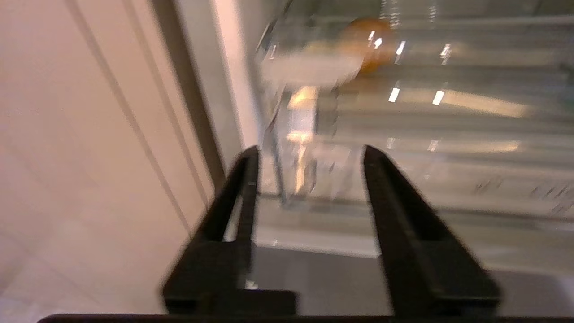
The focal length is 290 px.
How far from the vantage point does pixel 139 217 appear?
0.402 m

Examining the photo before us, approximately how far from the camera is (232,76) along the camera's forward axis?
259 mm

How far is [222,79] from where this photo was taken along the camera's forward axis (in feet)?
0.851

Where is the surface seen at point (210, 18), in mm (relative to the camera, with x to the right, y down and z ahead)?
(-60, -111, 223)

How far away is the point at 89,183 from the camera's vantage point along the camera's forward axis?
354 mm

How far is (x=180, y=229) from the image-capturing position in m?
0.429

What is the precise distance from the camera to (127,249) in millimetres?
456

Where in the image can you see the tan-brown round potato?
(370, 42)

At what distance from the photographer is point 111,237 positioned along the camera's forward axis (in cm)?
43.4

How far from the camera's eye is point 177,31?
256 millimetres

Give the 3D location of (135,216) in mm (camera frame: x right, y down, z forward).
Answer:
(-212, 77, 401)
